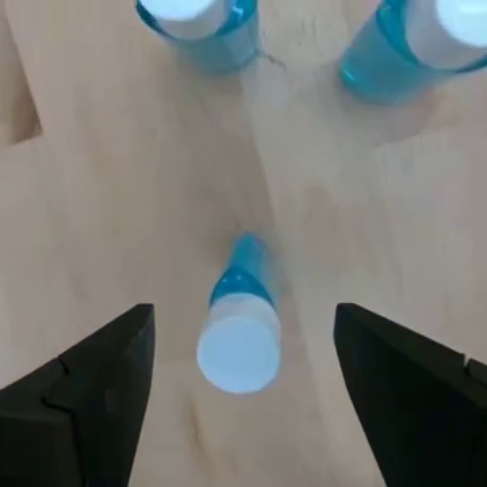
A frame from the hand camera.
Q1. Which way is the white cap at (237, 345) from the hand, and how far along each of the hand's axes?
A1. 0.1 inches left, 0.1 inches down and 0.3 inches back, relative to the hand.

